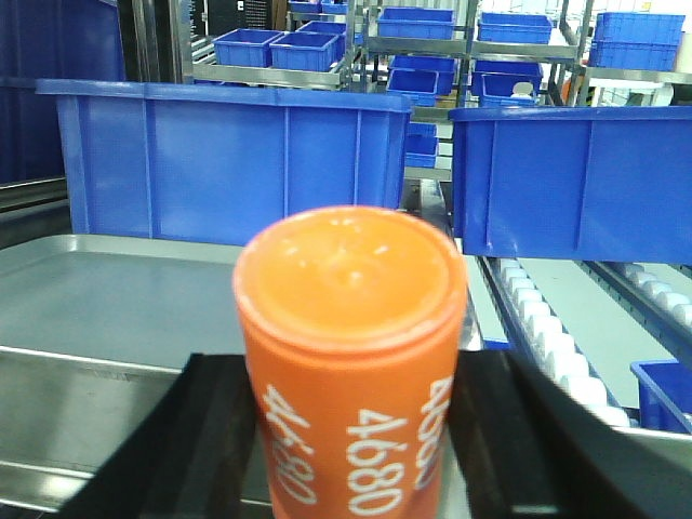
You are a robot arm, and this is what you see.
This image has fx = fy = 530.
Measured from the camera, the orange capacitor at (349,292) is 9.1 cm away.
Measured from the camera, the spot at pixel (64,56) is 88.1 cm away.
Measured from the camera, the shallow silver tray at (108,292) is 42.7 cm away.
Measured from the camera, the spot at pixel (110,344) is 34.5 cm away.
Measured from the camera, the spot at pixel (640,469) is 7.0 cm away.
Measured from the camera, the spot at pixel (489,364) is 10.4 cm away.
